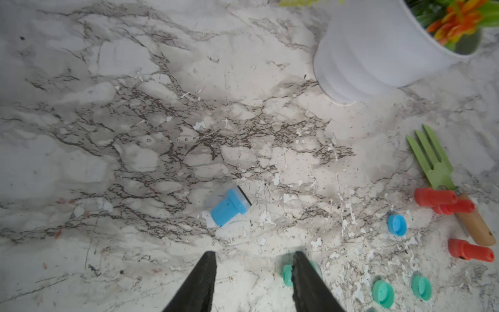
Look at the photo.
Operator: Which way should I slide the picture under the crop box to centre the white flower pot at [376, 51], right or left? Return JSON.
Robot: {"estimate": "left"}
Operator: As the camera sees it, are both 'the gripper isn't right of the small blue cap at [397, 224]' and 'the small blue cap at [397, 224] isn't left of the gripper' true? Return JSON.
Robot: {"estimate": "yes"}
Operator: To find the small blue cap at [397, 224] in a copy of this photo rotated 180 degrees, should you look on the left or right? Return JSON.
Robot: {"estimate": "left"}
